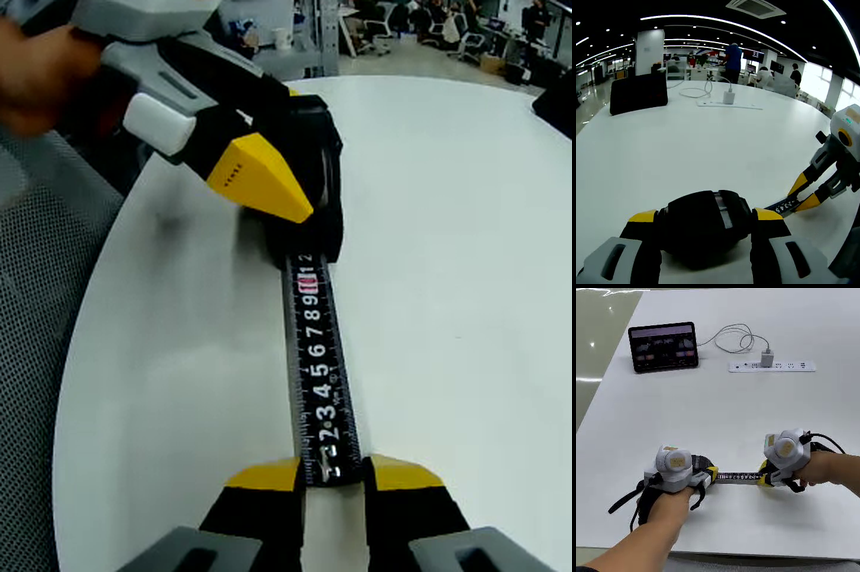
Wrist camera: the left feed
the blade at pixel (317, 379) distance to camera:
12.7 cm
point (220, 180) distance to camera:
13.3 cm
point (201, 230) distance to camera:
22.2 cm
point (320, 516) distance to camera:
10.4 cm
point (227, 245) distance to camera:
20.7 cm
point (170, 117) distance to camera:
11.4 cm
